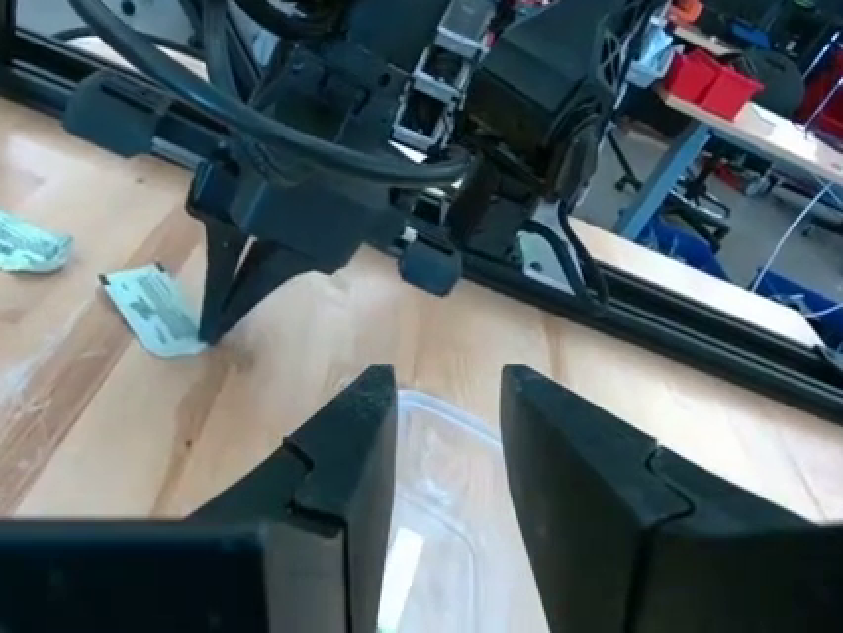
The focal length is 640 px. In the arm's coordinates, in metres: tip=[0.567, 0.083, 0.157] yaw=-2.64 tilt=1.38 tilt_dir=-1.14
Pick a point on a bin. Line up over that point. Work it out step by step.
Bin: pixel (428, 485)
Going straight down, the gripper lands: below the image
Gap right in the image ≈ 0.066 m
Gap up in the image ≈ 0.117 m
Image right, in the arm's axes = (cos(yaw), sin(yaw)) = (cos(-2.64), sin(-2.64)) = (-0.877, -0.481)
Image up, in the arm's axes = (-sin(yaw), cos(yaw)) = (0.481, -0.877)
Move = gap right × image right + gap up × image up = 0.066 × (-0.877, -0.481) + 0.117 × (0.481, -0.877) = (-0.002, -0.134) m
Target = tip + move = (0.567, 0.083) + (-0.002, -0.134) = (0.565, -0.051) m
Distance to move = √((-0.002)² + (-0.134)²) = 0.134 m
Lined up before the move (within 0.02 m)? 0.134 ≥ 0.02, so no
